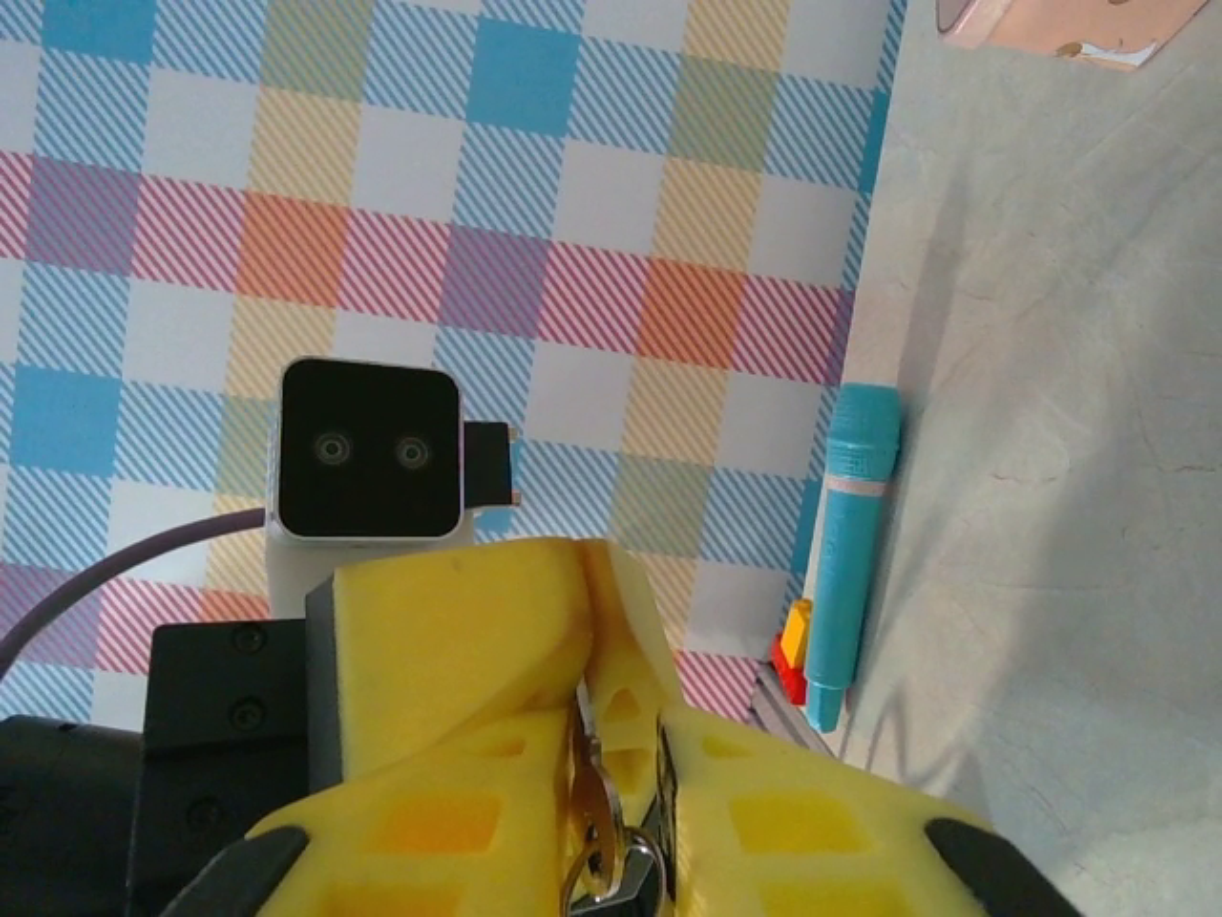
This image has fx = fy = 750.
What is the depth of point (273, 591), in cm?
17.4
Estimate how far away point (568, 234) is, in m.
0.650
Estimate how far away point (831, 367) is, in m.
0.674
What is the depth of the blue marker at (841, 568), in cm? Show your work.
Physical size ≈ 23.0 cm
Opposite edges: (815, 728), (872, 387)
Size in the image = √((872 - 815)² + (728 - 387)²) = 346 px
Distance = focal length · physical size / size in the image = 750 · 23.0 / 346 = 49.9 cm
